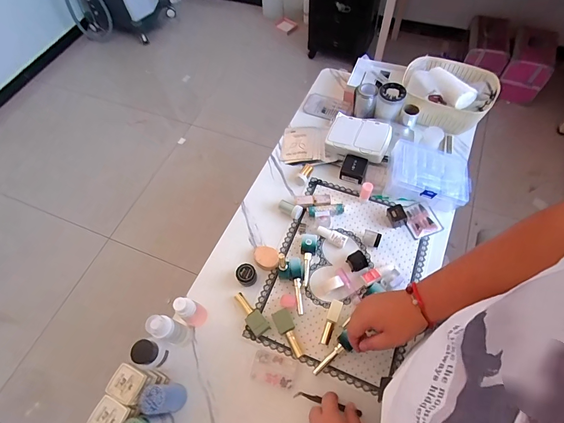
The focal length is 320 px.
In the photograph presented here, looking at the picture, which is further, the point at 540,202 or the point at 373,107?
the point at 540,202

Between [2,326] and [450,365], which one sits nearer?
[450,365]

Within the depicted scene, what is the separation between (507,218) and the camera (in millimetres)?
1420

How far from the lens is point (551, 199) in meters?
1.54

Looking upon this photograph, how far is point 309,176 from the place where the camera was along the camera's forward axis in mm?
751

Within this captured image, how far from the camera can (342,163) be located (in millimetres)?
773

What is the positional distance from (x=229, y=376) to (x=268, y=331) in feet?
0.34

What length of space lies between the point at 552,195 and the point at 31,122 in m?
3.08

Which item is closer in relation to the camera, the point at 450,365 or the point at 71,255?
the point at 450,365

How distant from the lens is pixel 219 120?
7.092 feet

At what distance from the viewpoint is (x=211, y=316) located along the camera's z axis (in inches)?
24.57

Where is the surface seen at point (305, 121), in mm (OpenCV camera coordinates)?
(62, -240, 857)

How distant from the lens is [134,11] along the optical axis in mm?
2178

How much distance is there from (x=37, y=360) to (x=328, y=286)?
4.916 ft

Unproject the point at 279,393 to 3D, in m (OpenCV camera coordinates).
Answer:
(-0.005, 0.329, 0.581)

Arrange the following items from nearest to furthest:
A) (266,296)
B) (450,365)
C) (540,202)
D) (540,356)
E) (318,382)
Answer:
(540,356)
(450,365)
(318,382)
(266,296)
(540,202)

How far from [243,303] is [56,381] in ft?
4.48

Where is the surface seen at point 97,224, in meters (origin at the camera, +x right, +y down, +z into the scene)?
(-1.104, 0.078, 1.923)

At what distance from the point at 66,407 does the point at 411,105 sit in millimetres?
1824

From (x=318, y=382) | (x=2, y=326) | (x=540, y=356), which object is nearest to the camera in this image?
(x=540, y=356)

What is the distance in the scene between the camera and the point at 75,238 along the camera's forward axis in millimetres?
1573

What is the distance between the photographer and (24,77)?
208.6cm

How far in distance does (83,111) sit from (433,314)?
2427 millimetres
